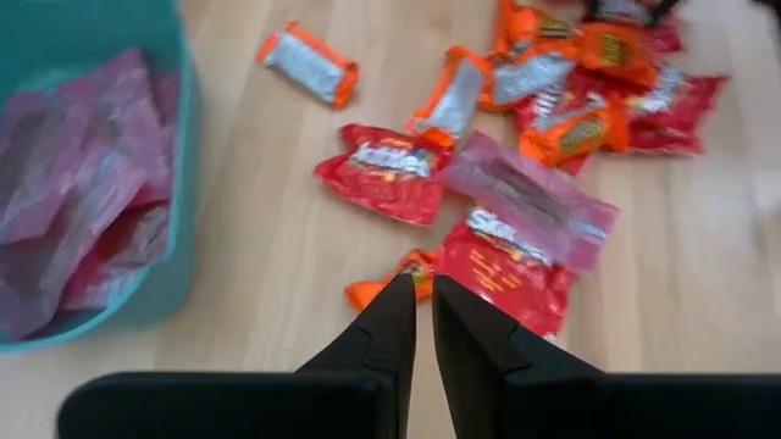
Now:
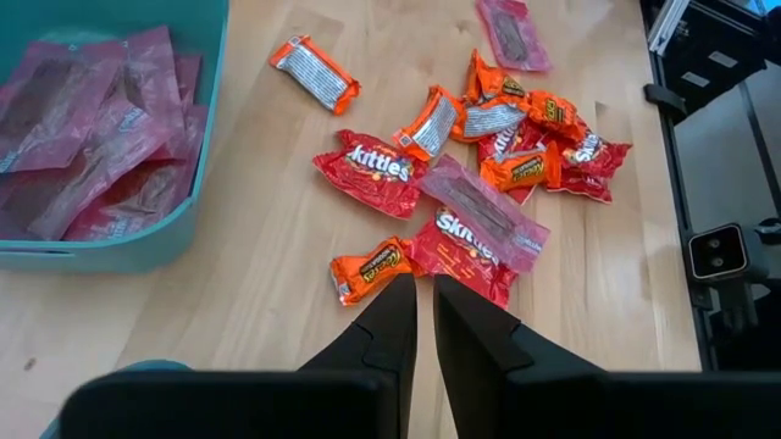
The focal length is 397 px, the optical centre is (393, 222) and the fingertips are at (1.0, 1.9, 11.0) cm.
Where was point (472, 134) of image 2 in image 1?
[505, 101]
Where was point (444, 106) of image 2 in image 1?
[466, 72]
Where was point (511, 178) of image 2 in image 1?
[561, 150]
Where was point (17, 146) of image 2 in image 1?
[3, 216]
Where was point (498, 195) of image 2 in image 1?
[546, 173]
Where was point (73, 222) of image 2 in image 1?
[66, 289]
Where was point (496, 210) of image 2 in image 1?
[543, 194]
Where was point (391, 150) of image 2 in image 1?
[405, 141]
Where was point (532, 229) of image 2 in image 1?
[594, 211]
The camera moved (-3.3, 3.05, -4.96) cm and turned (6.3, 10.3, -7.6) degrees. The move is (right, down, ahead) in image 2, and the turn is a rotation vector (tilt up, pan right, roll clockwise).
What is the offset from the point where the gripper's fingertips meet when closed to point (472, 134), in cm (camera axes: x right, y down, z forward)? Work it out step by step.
Match in image 1: (505, 101)
Lens distortion: small
Corrected for the turn = (505, 101) rotated by (-6.3, -10.3, 7.6) degrees = (440, 161)
Parallax in x = 440 - 472 = -32 px
Pixels from centre = 440 - 393 = 47 px
Depth = (focal length · move right - pixels from centre · move ahead) / parallax = (397 · (-3.3) - 47 · (-4.96)) / (-32) = (-1310.1 - (-233.12)) / (-32) = -1076.98 / (-32) = 33.7 cm
Right of the camera = (x - centre x) · depth / focal length = (472 - 393) · 33.7 / 397 = 6.7 cm
Down from the camera = (y - centre y) · depth / focal length = (134 - 222) · 33.7 / 397 = -7.5 cm
Offset = (right, down, depth) - fingertips = (6.7, -7.5, 33.7) - (1.0, 1.9, 11.0) = (5.7, -9.4, 22.7) cm
Between the fingers? no
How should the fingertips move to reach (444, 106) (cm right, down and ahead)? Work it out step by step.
Match in image 1: (466, 72)
Lens distortion: small
Corrected for the turn = (466, 72) rotated by (-6.3, -10.3, 7.6) degrees = (408, 128)
Parallax in x = 408 - 444 = -36 px
Pixels from centre = 408 - 393 = 15 px
Depth = (focal length · move right - pixels from centre · move ahead) / parallax = (397 · (-3.3) - 15 · (-4.96)) / (-36) = (-1310.1 - (-74.4)) / (-36) = -1235.7 / (-36) = 34.3 cm
Right of the camera = (x - centre x) · depth / focal length = (444 - 393) · 34.3 / 397 = 4.4 cm
Down from the camera = (y - centre y) · depth / focal length = (106 - 222) · 34.3 / 397 = -10.0 cm
Offset = (right, down, depth) - fingertips = (4.4, -10.0, 34.3) - (1.0, 1.9, 11.0) = (3.4, -11.9, 23.3) cm
Between the fingers? no
